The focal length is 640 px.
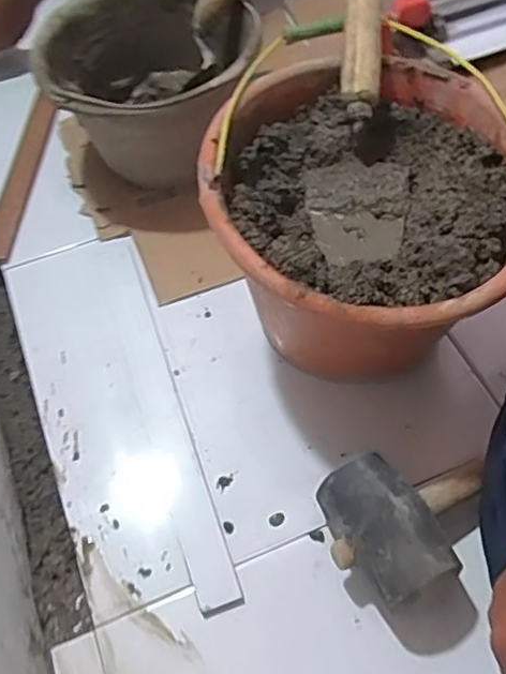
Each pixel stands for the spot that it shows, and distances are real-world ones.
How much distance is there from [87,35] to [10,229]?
9.82 inches

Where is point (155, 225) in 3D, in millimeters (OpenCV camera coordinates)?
(-114, -132, 750)

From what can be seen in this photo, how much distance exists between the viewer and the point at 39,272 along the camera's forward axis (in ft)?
2.359

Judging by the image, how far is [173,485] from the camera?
575 millimetres

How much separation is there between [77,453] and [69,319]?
0.158 m

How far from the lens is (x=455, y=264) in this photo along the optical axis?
459mm

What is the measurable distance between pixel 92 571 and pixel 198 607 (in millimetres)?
95

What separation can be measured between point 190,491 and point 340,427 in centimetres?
15.2

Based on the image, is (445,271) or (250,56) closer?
(445,271)

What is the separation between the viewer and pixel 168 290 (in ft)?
2.294

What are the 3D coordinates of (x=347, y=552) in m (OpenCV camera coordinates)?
(0.072, 0.164, 0.494)

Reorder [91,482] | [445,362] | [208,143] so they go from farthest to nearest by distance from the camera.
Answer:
[445,362] → [91,482] → [208,143]

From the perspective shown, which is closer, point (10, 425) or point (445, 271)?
point (445, 271)

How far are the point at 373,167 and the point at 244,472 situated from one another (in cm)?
29.7

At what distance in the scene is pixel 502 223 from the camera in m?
0.488

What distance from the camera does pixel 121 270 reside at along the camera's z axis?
0.716 meters

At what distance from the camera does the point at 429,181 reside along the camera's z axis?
55.3 cm

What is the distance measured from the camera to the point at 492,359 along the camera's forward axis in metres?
0.633

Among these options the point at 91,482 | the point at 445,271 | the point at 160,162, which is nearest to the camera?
the point at 445,271

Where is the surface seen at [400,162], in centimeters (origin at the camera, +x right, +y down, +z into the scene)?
(13.4, -15.9, 58.0)

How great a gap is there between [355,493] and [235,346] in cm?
21.7

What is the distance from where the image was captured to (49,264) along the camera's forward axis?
72.8 cm

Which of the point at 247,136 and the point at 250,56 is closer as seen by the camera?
the point at 247,136
